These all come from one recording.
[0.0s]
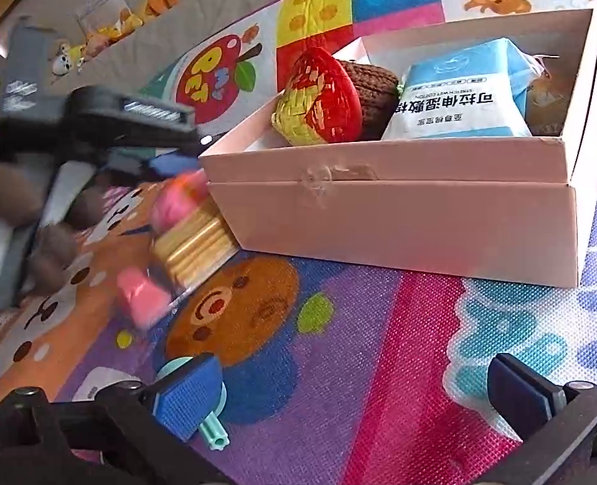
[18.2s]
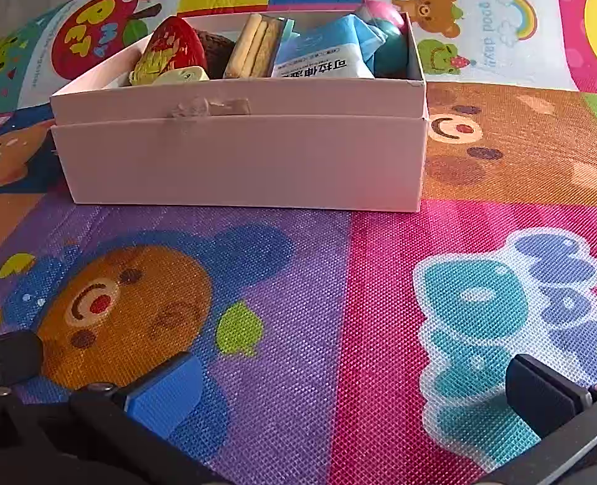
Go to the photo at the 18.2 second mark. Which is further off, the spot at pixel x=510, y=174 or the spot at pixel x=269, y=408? The spot at pixel x=510, y=174.
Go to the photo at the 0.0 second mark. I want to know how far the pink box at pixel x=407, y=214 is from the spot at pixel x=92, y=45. Straight line: 179 cm.
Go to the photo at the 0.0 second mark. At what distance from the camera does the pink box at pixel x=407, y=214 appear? The pink box at pixel x=407, y=214 sits about 19 cm away.
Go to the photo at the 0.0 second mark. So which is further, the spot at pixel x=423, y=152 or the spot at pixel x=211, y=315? Farther: the spot at pixel x=211, y=315
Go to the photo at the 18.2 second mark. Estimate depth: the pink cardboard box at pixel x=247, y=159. Depth: 22 cm.
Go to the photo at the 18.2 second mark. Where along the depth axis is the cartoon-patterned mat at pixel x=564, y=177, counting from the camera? Maybe 25 cm.
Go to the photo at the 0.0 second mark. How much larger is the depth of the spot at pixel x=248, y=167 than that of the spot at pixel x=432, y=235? Just about 4 cm.
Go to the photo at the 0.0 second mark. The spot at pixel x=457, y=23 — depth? Looks like 30 cm.
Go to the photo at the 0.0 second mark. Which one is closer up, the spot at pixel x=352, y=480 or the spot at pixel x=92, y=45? I'd say the spot at pixel x=352, y=480.
